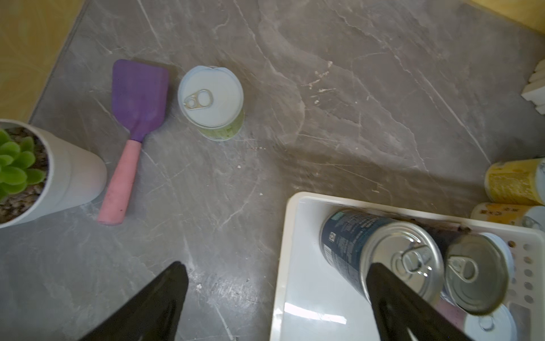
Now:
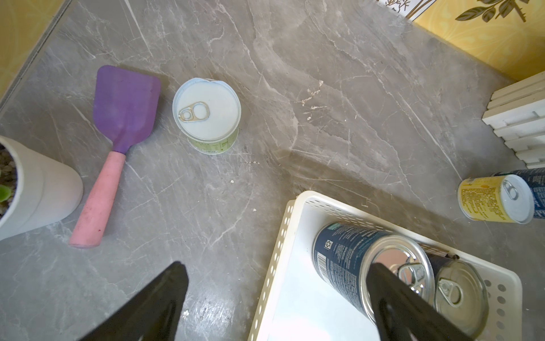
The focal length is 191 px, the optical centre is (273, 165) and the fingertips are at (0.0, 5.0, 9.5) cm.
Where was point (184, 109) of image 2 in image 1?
[189, 97]
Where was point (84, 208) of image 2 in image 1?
[107, 191]
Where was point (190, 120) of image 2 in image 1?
[195, 108]
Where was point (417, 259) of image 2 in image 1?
[423, 242]
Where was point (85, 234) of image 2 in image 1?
[109, 213]
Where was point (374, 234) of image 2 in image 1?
[373, 223]
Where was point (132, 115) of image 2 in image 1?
[145, 105]
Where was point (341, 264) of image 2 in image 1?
[343, 258]
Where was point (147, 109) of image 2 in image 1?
[158, 99]
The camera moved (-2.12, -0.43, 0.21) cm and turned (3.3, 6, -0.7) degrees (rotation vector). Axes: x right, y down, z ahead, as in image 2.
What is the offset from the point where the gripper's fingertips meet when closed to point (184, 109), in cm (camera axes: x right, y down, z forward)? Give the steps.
In image 1: (189, 97)
Lens distortion: small
With the camera's turn undone = (189, 97) rotated by (-3.3, -6, 0.7) degrees = (167, 105)
Shift in x = 167 - 184 = -17 px
Pixels from centre = 167 - 273 = -106 px
Depth = (focal length * move right - pixels from centre * move ahead) / shift = (191 * (-2.12) - (-106) * 0.21) / (-17) = (-404.92 - (-22.26)) / (-17) = -382.66 / (-17) = 22.5 cm
Right of the camera ≈ -10.6 cm
Down from the camera ≈ -6.1 cm
Offset = (right, down, depth) - fingertips = (-10.6, -6.1, 22.5) - (0.0, 5.0, 9.5) = (-10.6, -11.1, 13.0) cm
Between the fingers? no
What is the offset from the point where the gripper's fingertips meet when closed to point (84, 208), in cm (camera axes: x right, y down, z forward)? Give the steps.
In image 1: (107, 191)
Lens distortion: small
With the camera's turn undone = (107, 191) rotated by (-3.3, -6, 0.7) degrees = (66, 203)
Shift in x = 66 - 84 = -18 px
Pixels from centre = 66 - 273 = -207 px
Depth = (focal length * move right - pixels from centre * move ahead) / shift = (191 * (-2.12) - (-207) * 0.21) / (-18) = (-404.92 - (-43.47)) / (-18) = -361.45 / (-18) = 20.1 cm
Right of the camera ≈ -20.1 cm
Down from the camera ≈ 4.3 cm
Offset = (right, down, depth) - fingertips = (-20.1, 4.3, 20.1) - (0.0, 5.0, 9.5) = (-20.1, -0.7, 10.6) cm
Between the fingers? no
